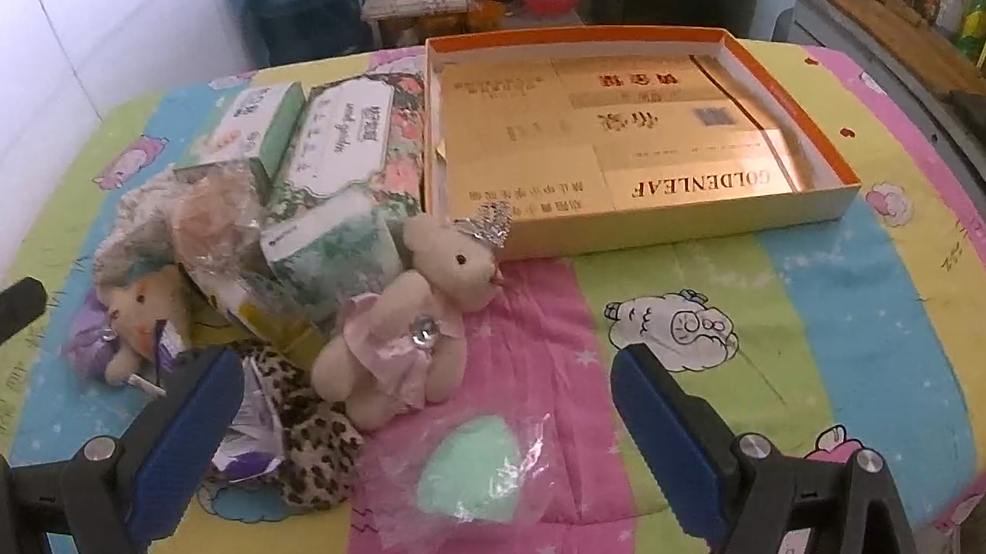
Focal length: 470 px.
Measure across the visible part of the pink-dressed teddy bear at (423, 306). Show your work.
Actual size ≈ 11.1 cm
Edges: (358, 426), (470, 220)
Size in pixels = √((470 − 358)² + (426 − 220)²) = 234 px
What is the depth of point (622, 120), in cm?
32.9
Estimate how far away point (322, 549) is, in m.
0.167
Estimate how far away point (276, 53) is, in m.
1.042
